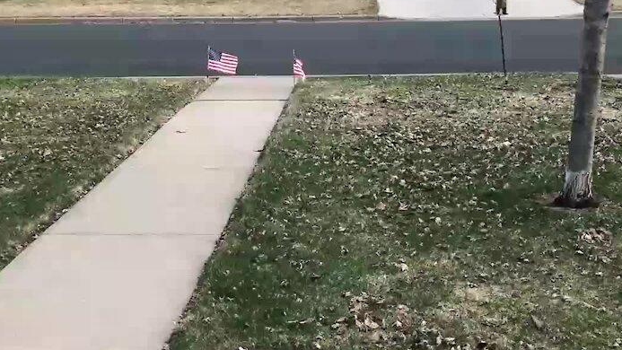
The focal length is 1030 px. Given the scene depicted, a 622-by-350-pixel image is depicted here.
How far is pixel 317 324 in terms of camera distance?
5520mm

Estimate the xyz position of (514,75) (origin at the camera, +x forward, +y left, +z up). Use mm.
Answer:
(13722, -2743, 1335)

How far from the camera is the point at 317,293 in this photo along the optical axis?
235 inches

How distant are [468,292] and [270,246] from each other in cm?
148

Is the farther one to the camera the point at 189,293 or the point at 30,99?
the point at 30,99

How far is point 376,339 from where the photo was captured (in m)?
5.33

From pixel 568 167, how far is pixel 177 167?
349cm

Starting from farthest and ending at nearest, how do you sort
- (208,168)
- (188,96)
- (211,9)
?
(211,9) > (188,96) > (208,168)

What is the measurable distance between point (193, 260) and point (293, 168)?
7.97ft

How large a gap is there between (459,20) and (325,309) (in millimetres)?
16832

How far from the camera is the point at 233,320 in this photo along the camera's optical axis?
5.57m

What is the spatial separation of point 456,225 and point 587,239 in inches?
36.0

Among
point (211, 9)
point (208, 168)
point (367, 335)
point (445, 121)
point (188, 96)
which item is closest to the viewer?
point (367, 335)

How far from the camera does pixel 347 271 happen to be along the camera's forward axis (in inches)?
250

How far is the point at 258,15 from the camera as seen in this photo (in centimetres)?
2269

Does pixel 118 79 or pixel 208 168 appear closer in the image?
pixel 208 168

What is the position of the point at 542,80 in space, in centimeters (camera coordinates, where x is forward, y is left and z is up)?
(1322, -300, 123)

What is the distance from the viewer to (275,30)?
2036cm

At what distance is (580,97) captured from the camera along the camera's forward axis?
7347mm

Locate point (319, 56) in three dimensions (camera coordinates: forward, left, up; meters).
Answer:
(16.42, -0.13, 1.90)

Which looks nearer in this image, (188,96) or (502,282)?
(502,282)

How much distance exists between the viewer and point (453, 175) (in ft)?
28.0

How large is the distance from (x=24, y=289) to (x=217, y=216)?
183 centimetres
